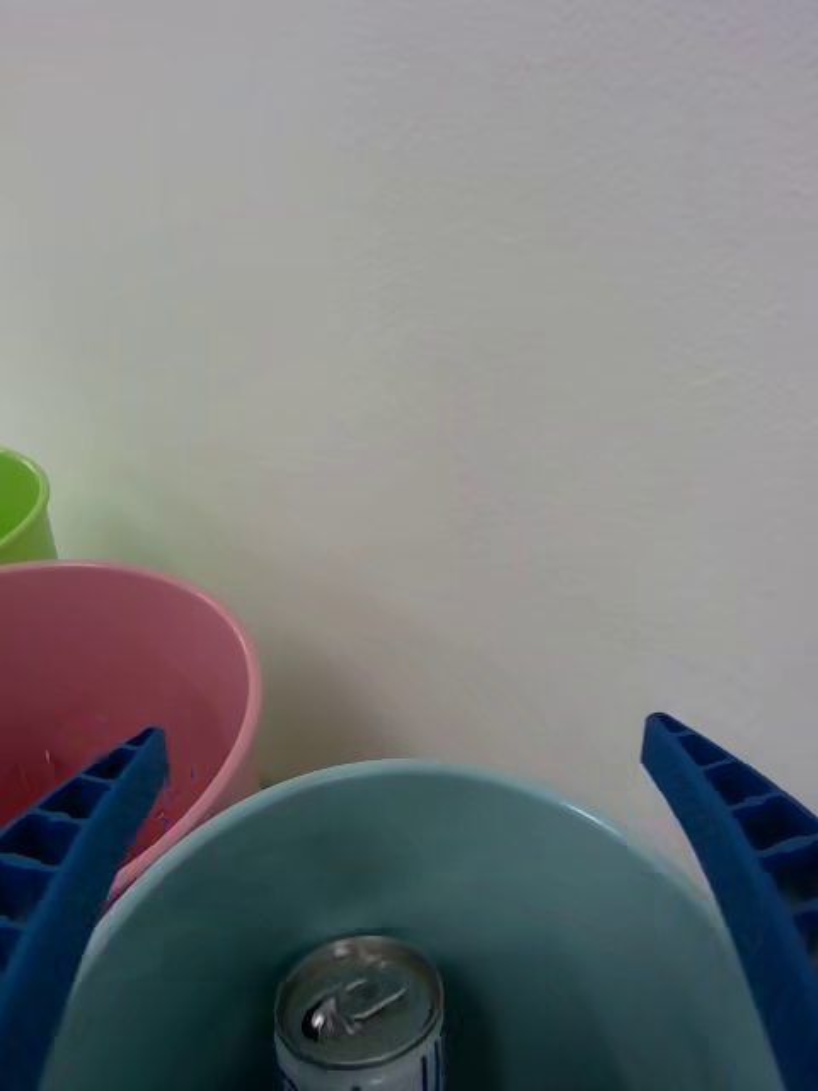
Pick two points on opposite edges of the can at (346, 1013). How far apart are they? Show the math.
True size ≈ 5.0 cm
Edge pixels: (275, 1013), (443, 1013)
Apparent size = 443 - 275 = 168 px
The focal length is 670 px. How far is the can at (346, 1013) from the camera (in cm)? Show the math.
Distance = focal length · true size / apparent size = 670 · 5.0 / 168 = 19.9 cm
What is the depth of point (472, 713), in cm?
33.7
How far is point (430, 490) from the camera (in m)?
0.30
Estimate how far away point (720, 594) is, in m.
0.25
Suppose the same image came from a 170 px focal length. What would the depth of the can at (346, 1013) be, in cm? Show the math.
Distance = focal length · true size / apparent size = 170 · 5.0 / 168 = 5.1 cm
